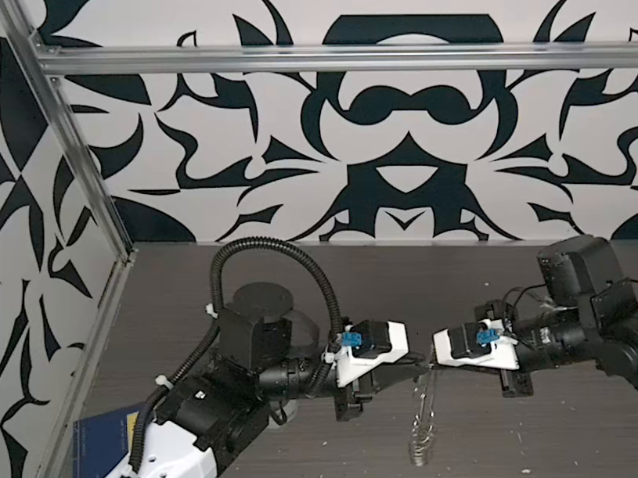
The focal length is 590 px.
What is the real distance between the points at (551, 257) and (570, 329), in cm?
7.6
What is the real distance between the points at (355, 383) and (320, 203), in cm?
67.0
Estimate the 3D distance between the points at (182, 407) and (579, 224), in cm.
96.7
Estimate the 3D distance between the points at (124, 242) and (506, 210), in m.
0.800
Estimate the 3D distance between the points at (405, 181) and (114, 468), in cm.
82.0
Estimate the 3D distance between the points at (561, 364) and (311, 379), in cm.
25.4
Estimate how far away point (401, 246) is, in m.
1.244
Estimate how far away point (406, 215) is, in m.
1.219
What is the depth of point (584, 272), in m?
0.542
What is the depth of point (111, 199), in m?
1.176
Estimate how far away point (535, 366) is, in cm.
60.2
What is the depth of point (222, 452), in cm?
53.3
